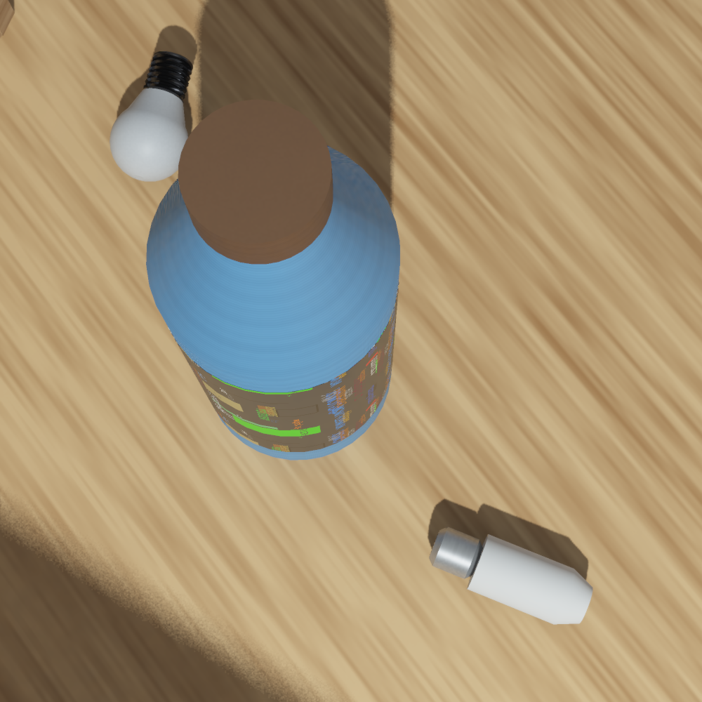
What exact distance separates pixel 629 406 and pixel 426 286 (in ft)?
0.247

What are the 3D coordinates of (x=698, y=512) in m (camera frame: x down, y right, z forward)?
(0.050, 0.108, 0.399)

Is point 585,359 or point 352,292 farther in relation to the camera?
point 585,359

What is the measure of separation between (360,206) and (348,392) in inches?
2.55

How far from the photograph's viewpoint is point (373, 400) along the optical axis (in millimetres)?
374

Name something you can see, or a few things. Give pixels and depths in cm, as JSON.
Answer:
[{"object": "bulb", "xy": [154, 121], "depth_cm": 40.7}]

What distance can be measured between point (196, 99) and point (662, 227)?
6.35 inches

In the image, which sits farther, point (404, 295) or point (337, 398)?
point (404, 295)

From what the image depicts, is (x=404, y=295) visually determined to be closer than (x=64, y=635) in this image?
No

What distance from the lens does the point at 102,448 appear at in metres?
0.406

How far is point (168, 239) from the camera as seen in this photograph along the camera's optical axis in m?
0.286

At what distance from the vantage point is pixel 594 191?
0.425m

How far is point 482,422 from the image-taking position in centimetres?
40.7

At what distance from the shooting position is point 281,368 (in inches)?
11.43

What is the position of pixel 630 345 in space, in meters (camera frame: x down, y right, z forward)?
(-0.002, 0.090, 0.412)

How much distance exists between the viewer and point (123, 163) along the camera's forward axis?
0.411 meters

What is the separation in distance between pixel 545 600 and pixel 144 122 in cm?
19.2

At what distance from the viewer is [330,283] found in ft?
0.908
